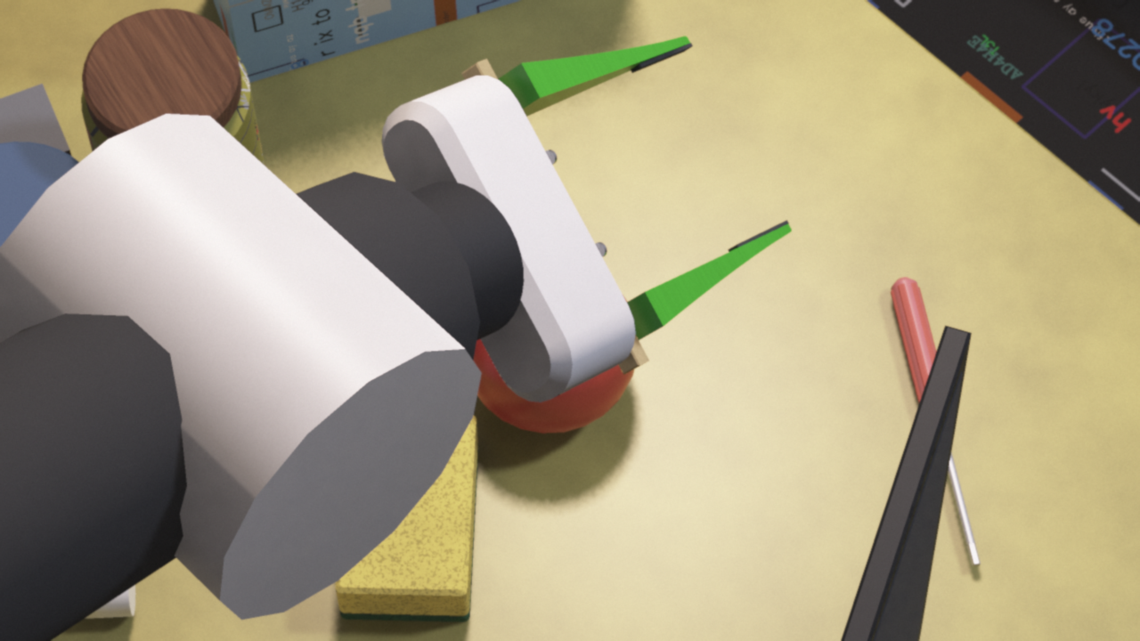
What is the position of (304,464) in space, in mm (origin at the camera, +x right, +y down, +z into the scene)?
(-74, 40, 988)

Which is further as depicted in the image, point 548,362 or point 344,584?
point 344,584

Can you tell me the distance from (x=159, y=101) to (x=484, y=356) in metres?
0.18

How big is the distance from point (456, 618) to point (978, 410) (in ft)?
0.83

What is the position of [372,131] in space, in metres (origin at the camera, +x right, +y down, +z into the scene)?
(-0.092, -0.089, 1.664)

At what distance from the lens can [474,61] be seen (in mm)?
1681

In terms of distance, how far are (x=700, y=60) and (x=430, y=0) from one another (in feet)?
0.43

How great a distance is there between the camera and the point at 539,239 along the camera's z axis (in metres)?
1.12

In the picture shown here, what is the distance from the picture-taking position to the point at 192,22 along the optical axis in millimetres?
1519

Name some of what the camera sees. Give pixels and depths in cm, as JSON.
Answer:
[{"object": "screwdriver", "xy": [919, 370], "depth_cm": 158.5}]

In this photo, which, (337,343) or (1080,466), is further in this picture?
(1080,466)

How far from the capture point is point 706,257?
162.8 cm

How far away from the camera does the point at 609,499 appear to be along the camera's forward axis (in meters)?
1.57

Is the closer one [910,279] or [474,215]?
[474,215]

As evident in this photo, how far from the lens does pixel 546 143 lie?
1.66m

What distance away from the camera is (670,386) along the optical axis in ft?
5.24

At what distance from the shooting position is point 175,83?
1.50m

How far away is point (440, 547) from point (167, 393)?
0.55 meters
